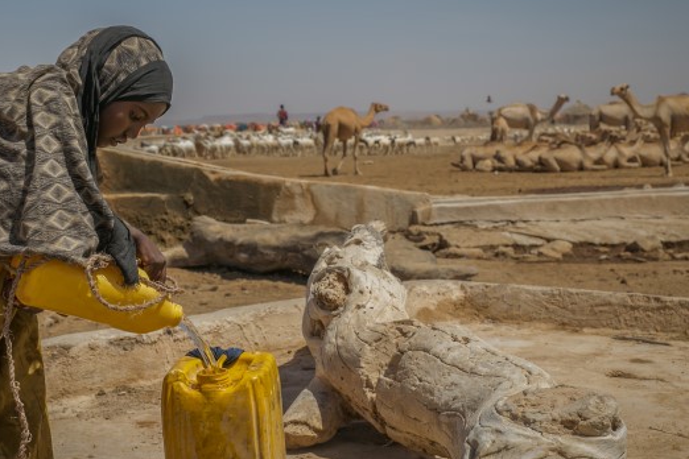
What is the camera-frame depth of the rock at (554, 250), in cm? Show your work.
Opposite edges: (536, 250), (572, 249)
Actual size across the view ≈ 34.0 cm
Apparent size = √((572 − 536)² + (250 − 249)²) = 36 px
Focal length ≈ 950 px
Distance from the camera = focal length × actual size ÷ apparent size = 950 × 34.0 ÷ 36 = 897.2 cm
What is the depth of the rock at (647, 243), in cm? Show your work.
Opposite edges: (626, 247), (662, 242)
Actual size across the view ≈ 33.5 cm
Apparent size = √((662 − 626)² + (247 − 242)²) = 36 px
Distance from the camera = focal length × actual size ÷ apparent size = 950 × 33.5 ÷ 36 = 884.0 cm
